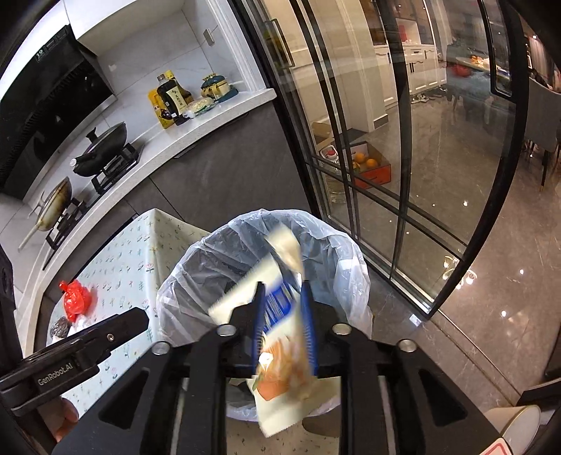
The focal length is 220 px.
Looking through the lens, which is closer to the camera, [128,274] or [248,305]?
[248,305]

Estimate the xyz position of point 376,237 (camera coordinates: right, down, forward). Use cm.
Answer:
(38.0, 0.7, 82.1)

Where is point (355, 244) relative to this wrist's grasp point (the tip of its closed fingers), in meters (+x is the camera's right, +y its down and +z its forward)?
(0.070, -0.027, 0.075)

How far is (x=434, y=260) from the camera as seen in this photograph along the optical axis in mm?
581

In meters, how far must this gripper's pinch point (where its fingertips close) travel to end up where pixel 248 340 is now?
0.06

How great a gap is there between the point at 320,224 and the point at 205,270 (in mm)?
188

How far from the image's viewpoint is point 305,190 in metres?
1.01

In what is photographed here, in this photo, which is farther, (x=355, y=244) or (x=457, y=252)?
(x=457, y=252)

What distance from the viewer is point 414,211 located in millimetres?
539

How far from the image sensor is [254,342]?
0.241 feet

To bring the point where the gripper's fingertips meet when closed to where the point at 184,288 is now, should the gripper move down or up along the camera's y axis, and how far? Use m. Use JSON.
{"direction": "down", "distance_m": 0.038}

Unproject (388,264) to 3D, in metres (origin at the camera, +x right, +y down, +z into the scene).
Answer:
(0.464, 0.128, 0.865)

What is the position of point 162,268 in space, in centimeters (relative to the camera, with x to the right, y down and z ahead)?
(-20.8, 5.8, 33.6)

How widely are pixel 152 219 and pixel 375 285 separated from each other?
35.93 inches

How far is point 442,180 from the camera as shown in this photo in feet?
1.29

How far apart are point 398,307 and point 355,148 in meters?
0.67

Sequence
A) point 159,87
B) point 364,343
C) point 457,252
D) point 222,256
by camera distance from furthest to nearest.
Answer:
point 159,87, point 457,252, point 222,256, point 364,343

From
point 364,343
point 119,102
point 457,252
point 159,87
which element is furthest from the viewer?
point 119,102

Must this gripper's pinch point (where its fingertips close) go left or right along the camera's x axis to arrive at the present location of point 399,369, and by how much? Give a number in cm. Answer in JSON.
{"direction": "right", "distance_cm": 3.9}

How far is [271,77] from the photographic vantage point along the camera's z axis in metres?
0.63

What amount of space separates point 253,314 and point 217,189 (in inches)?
29.79

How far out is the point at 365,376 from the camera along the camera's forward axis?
0.169ft

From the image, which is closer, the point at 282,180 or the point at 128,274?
the point at 128,274

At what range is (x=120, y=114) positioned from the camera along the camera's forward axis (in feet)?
2.59

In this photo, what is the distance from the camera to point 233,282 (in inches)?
14.46

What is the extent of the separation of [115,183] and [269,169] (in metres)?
0.62

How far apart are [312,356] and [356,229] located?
3.026 feet
